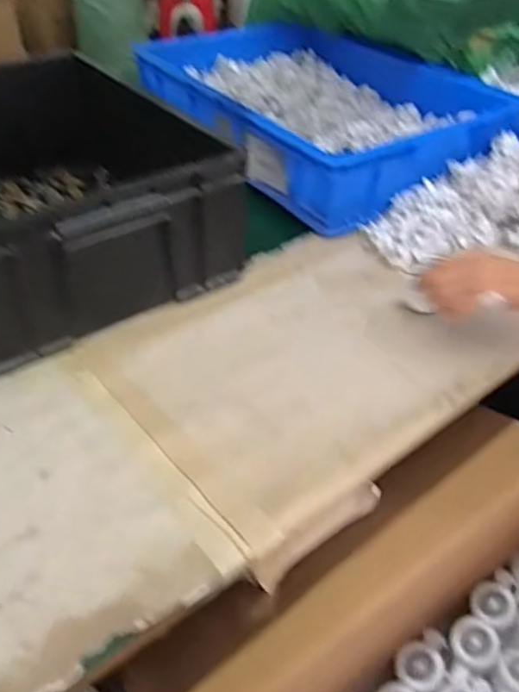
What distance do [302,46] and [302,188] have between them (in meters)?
0.568

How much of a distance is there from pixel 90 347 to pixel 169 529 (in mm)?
252

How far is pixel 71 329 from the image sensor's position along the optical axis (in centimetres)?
67.6

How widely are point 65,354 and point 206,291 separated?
0.615ft

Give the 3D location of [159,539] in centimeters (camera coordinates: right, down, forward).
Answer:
(-8.1, 15.9, 50.7)

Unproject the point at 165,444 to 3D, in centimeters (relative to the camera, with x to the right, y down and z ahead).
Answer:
(-8.7, 9.2, 57.8)

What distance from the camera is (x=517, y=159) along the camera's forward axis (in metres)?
0.958

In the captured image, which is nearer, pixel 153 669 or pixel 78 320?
pixel 153 669

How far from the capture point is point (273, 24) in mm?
1297

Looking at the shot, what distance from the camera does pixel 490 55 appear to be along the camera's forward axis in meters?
1.114

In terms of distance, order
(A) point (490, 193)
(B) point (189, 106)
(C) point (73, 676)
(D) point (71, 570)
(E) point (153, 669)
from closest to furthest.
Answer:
(C) point (73, 676) → (D) point (71, 570) → (E) point (153, 669) → (A) point (490, 193) → (B) point (189, 106)

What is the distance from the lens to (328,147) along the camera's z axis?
1.094m

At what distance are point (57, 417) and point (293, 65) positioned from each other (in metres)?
0.976

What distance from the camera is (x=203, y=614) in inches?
22.48

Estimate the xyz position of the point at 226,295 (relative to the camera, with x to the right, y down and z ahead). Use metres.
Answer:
(-0.041, -0.063, 0.764)

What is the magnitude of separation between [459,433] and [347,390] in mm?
207

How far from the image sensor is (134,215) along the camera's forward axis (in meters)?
0.640

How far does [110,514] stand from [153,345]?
0.713 feet

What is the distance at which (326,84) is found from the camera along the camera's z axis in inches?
49.10

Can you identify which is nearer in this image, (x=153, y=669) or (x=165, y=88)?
(x=153, y=669)

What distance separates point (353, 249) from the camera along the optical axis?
2.821 ft

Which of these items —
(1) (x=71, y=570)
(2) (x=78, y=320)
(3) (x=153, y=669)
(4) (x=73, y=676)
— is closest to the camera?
(4) (x=73, y=676)
